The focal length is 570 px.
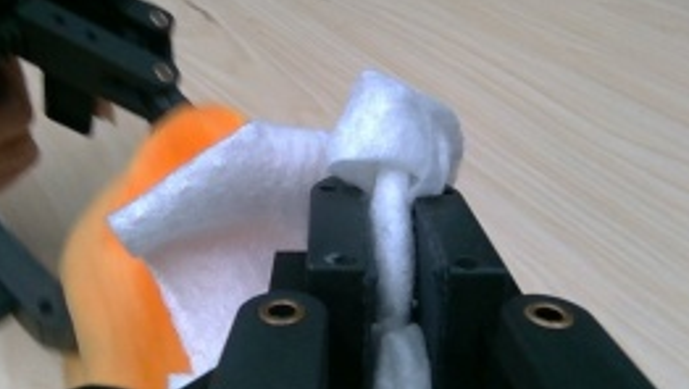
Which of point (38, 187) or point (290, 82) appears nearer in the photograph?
point (38, 187)

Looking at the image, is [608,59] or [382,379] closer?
[382,379]

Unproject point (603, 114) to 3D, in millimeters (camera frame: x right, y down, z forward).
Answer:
(146, -46, 327)

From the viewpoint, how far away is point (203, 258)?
9.9 cm

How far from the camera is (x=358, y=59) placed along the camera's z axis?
14.59 inches

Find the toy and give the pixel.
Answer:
(111,258)

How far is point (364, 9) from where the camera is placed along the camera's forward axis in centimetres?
41.7

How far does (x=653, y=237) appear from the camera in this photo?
264 millimetres

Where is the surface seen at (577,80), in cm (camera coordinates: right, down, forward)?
(14.1, -7.0, 35.0)

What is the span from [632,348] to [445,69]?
199 mm

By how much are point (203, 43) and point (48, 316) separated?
0.981ft

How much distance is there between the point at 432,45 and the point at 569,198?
0.150 meters

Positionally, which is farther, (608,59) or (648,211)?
(608,59)

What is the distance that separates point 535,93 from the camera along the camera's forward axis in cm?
34.1

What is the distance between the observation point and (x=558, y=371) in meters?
0.059

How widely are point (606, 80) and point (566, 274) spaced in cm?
15.7

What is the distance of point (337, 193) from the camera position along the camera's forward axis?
0.094m

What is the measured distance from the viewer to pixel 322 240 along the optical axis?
0.263ft

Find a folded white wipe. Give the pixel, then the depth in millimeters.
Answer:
(253, 193), 99 millimeters
